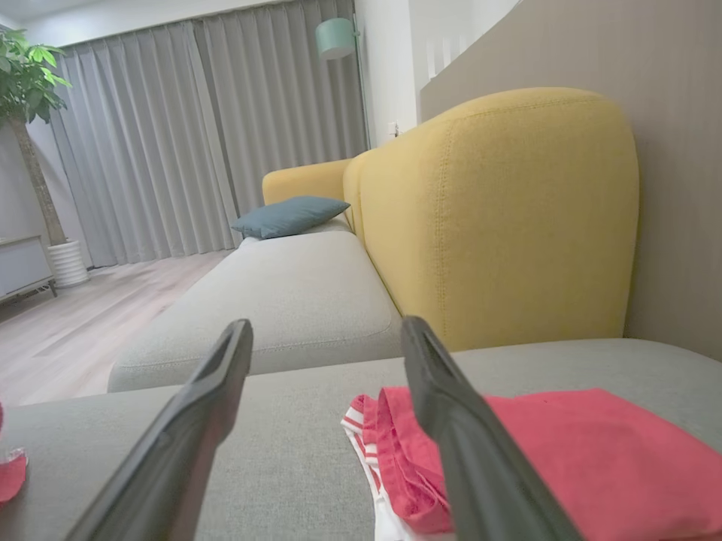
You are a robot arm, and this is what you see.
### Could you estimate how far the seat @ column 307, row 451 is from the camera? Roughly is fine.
29 cm

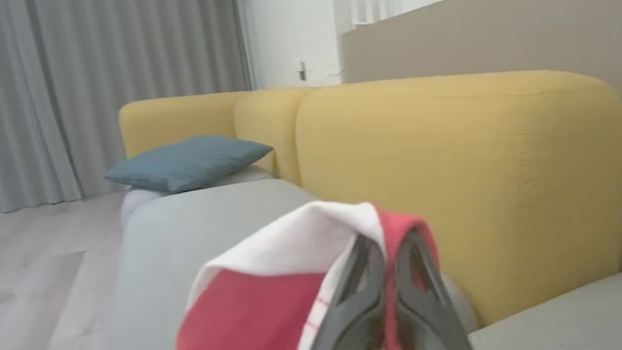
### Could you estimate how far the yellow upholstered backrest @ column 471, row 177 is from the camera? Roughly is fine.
66 cm

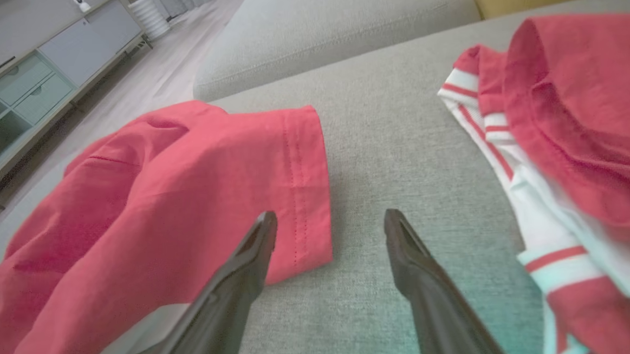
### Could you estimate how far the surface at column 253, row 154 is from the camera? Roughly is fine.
14 cm

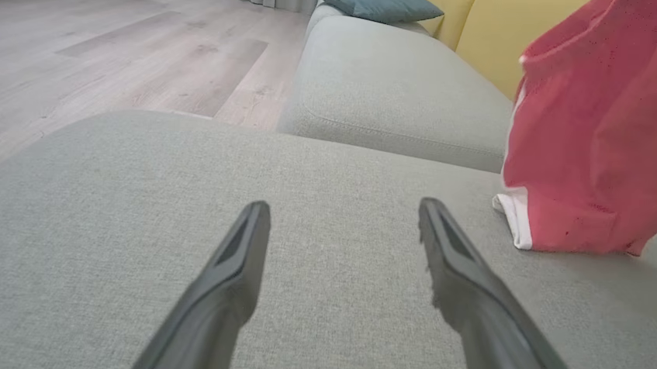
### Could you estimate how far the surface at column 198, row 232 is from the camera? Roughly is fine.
28 cm

